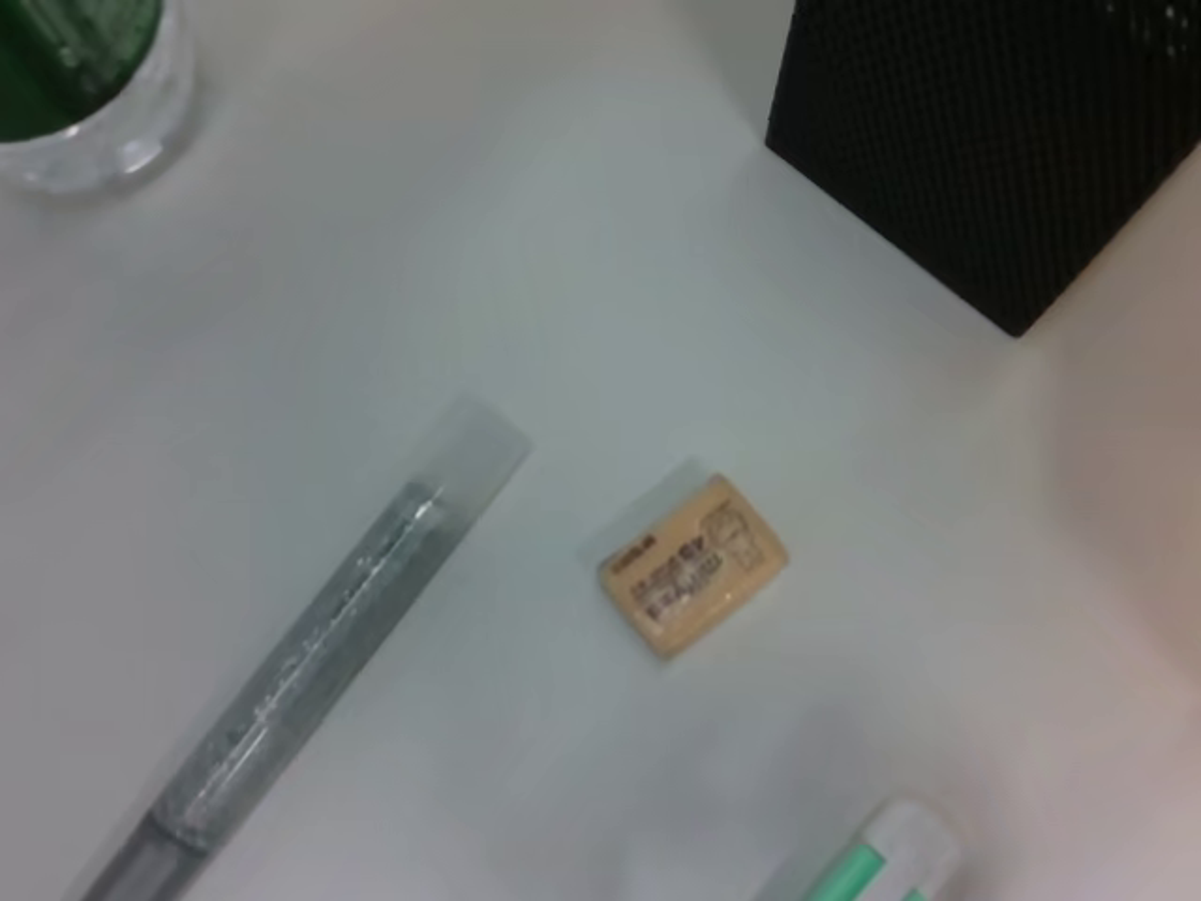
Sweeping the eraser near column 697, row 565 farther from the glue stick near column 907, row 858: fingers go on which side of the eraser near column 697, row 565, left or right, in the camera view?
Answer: right
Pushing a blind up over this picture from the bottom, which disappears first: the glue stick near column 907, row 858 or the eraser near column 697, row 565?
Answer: the glue stick
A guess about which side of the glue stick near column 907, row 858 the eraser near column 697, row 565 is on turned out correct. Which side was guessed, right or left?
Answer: left
